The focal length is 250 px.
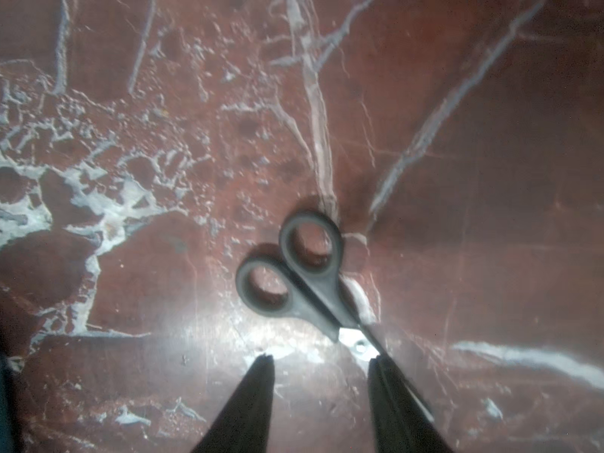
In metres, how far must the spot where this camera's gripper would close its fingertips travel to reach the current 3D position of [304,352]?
0.061

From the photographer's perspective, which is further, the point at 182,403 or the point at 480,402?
the point at 182,403

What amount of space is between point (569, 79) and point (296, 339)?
0.590 feet

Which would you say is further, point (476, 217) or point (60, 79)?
point (60, 79)

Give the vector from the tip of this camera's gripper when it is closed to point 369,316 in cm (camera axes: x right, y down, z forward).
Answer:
(3.0, -0.2, 4.6)

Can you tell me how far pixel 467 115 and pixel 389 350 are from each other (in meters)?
0.122

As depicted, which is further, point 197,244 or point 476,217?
point 197,244

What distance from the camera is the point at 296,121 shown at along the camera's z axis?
12.7cm

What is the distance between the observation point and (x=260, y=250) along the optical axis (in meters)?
0.145

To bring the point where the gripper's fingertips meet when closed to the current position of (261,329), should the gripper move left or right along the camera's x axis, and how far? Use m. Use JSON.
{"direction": "left", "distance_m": 0.031}

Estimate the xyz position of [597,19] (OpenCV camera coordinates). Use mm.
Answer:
(125, -81, 97)

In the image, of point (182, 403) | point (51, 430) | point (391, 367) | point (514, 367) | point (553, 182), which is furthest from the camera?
point (51, 430)

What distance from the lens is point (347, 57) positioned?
11.7 centimetres

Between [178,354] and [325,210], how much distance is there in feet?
0.421

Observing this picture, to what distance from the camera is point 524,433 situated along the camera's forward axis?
5.53 inches

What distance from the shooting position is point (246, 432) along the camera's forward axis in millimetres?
66

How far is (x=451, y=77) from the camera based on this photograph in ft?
0.365

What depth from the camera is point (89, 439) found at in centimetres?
19.7

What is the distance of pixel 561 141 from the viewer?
0.108 m

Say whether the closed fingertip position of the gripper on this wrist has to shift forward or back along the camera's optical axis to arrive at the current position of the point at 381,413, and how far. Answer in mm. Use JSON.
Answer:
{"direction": "back", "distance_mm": 17}

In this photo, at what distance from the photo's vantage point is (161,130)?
14.0cm

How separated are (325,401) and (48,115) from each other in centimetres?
22.0

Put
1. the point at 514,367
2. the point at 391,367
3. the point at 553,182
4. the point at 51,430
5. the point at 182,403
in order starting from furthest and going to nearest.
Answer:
the point at 51,430, the point at 182,403, the point at 514,367, the point at 553,182, the point at 391,367

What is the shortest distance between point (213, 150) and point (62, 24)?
0.315 feet

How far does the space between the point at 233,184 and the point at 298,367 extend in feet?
0.355

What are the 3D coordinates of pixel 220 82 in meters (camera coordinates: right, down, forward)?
(-0.040, -0.067, 0.130)

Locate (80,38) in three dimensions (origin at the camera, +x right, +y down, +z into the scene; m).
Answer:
(-0.113, -0.090, 0.138)
